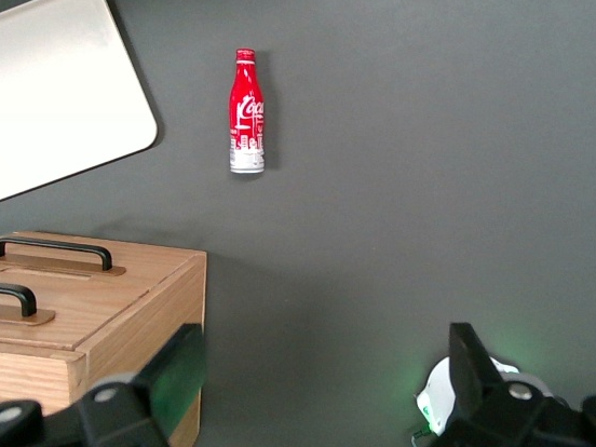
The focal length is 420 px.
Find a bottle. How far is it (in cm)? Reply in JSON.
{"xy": [247, 111], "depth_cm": 60.9}
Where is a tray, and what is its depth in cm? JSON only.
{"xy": [63, 79], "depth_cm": 66.2}
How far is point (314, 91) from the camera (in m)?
0.65
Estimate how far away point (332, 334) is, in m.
0.70
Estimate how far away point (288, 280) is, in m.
0.69
